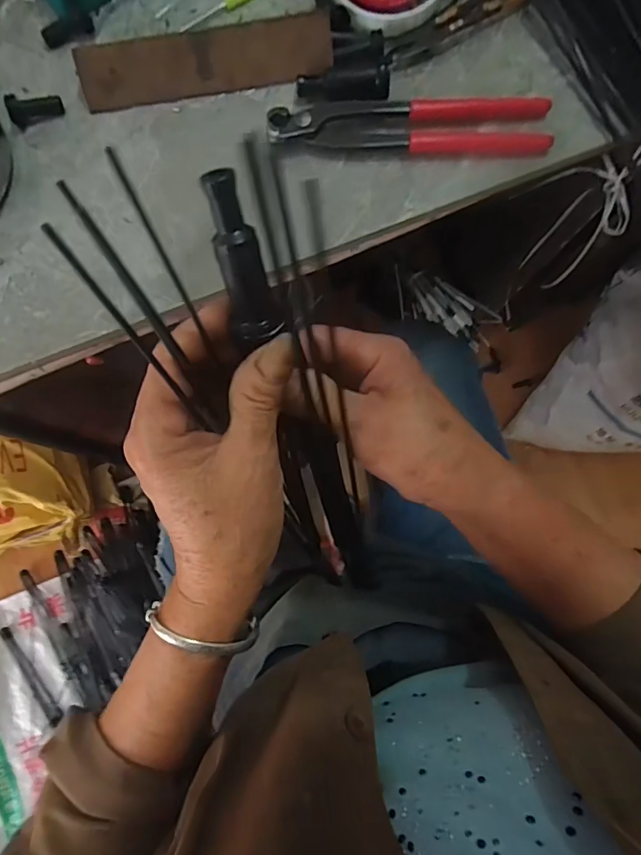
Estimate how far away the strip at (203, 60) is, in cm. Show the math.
Endpoints: (79, 80), (331, 44)
Actual size ~ 18.3 cm
Size in the image = sqrt((331 - 79)**2 + (80 - 44)**2) = 255 px
Focal length ~ 470 px
Distance = focal length * actual size / size in the image = 470 * 18.3 / 255 = 33.7 cm
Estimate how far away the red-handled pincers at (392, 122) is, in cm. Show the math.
Endpoints: (266, 133), (550, 135)
Actual size ~ 20.3 cm
Size in the image = sqrt((550 - 266)**2 + (135 - 133)**2) = 284 px
Distance = focal length * actual size / size in the image = 470 * 20.3 / 284 = 33.6 cm
